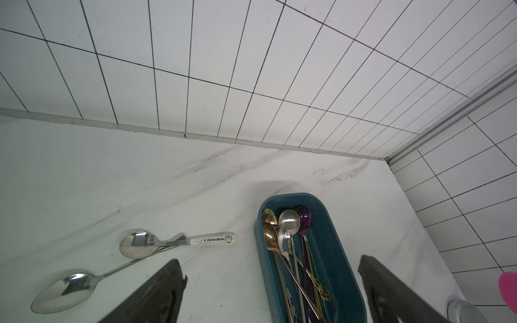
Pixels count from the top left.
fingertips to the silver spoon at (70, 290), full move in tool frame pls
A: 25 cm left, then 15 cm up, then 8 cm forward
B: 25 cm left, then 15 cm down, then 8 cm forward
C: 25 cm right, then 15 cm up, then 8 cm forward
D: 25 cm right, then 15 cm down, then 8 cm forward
B
